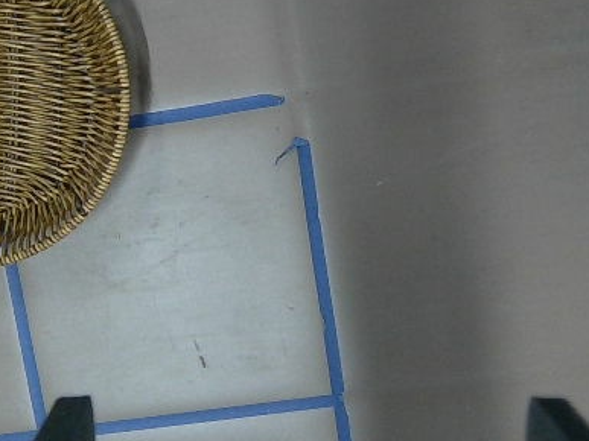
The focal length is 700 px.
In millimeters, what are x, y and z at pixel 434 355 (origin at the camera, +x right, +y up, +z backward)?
(105, -102, -549)

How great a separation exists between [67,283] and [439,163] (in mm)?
294

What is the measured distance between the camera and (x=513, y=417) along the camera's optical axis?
0.558 metres

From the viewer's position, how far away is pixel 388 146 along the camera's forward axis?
0.522m

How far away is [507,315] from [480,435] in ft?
0.316

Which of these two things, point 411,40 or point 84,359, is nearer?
point 411,40

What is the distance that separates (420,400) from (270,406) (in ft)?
0.378

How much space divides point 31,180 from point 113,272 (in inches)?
3.68

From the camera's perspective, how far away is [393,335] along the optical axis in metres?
0.546

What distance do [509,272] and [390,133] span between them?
5.40 inches

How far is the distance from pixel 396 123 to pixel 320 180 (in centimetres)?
6.9

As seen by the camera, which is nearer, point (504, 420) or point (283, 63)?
point (283, 63)

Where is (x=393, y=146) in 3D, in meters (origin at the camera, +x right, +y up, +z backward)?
(0.072, 0.054, -0.522)

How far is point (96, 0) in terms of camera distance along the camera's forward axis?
46.2 cm

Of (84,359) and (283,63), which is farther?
(84,359)

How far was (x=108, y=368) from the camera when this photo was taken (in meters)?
0.545

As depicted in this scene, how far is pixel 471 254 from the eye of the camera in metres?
0.537

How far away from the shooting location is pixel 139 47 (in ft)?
1.659

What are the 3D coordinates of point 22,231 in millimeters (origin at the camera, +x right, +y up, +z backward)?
(-200, -9, -506)

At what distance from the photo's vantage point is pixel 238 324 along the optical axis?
54.2 cm

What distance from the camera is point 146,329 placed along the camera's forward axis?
0.541 metres
